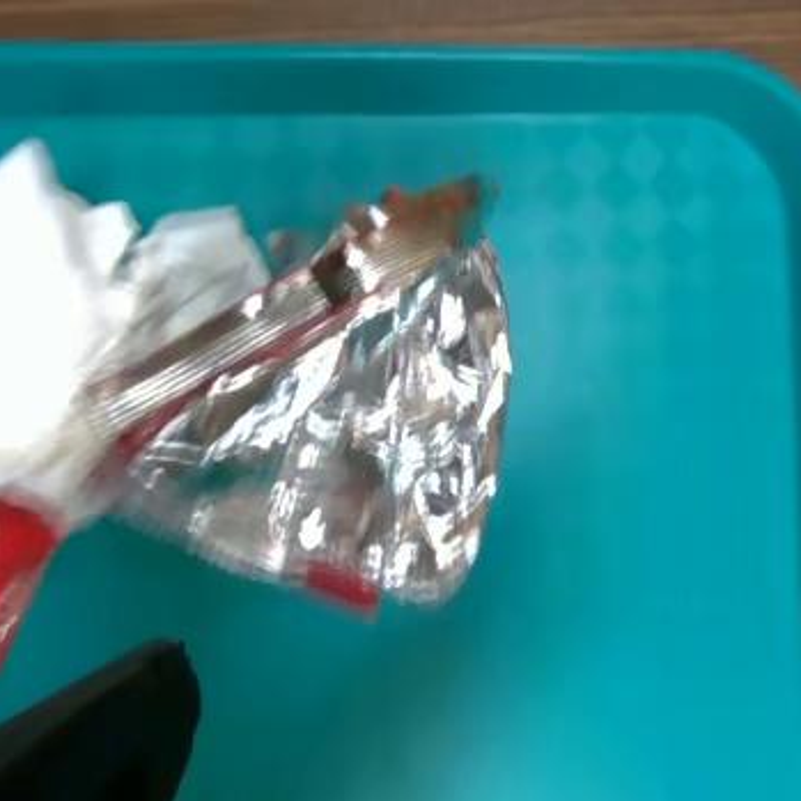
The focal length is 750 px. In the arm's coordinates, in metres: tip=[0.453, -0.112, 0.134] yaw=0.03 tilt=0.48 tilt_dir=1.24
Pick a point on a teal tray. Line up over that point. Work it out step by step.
Teal tray: pixel (593, 696)
Where the gripper would land: (427, 521)
Gap right in the image ≈ 0.054 m
Gap up in the image ≈ -0.059 m
Image right, in the arm's axes = (cos(yaw), sin(yaw)) = (cos(0.03), sin(0.03)) = (1.000, 0.030)
Image up, in the arm's axes = (-sin(yaw), cos(yaw)) = (-0.030, 1.000)
Move = gap right × image right + gap up × image up = 0.054 × (1.000, 0.030) + (-0.059) × (-0.030, 1.000) = (0.056, -0.057) m
New position = tip + move = (0.453, -0.112) + (0.056, -0.057) = (0.509, -0.169) m
Distance to move = √(0.056² + (-0.057)²) = 0.080 m
Lined up before the move (within 0.02 m)? 0.080 ≥ 0.02, so no
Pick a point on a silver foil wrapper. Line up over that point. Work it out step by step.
Silver foil wrapper: pixel (317, 469)
Where the gripper would land: (427, 521)
Gap right in the image ≈ -0.028 m
Gap up in the image ≈ 0.021 m
Image right, in the arm's axes = (cos(yaw), sin(yaw)) = (cos(0.03), sin(0.03)) = (1.000, 0.030)
Image up, in the arm's axes = (-sin(yaw), cos(yaw)) = (-0.030, 1.000)
Move = gap right × image right + gap up × image up = -0.028 × (1.000, 0.030) + 0.021 × (-0.030, 1.000) = (-0.029, 0.020) m
New position = tip + move = (0.453, -0.112) + (-0.029, 0.020) = (0.424, -0.092) m
Distance to move = √((-0.029)² + 0.020²) = 0.035 m
Lined up before the move (within 0.02 m)? 0.035 ≥ 0.02, so no
